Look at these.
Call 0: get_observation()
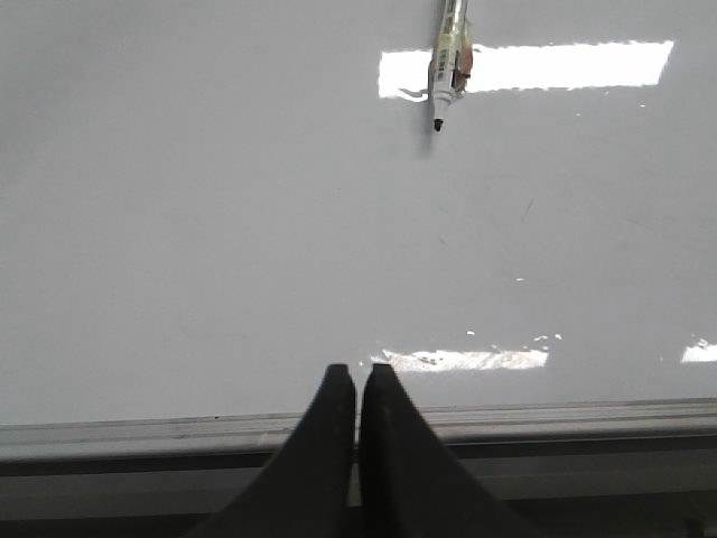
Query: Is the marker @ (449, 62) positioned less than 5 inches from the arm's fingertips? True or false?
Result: false
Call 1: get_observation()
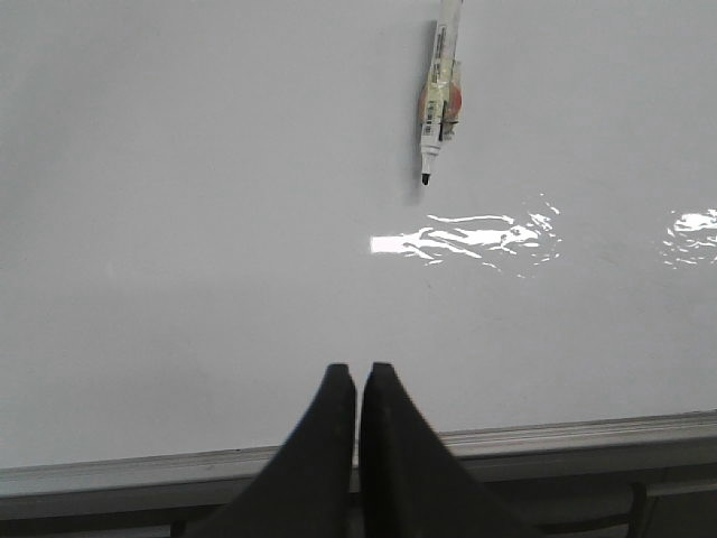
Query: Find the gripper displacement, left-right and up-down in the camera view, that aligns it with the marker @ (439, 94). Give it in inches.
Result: right: 2.3 inches, up: 1.4 inches
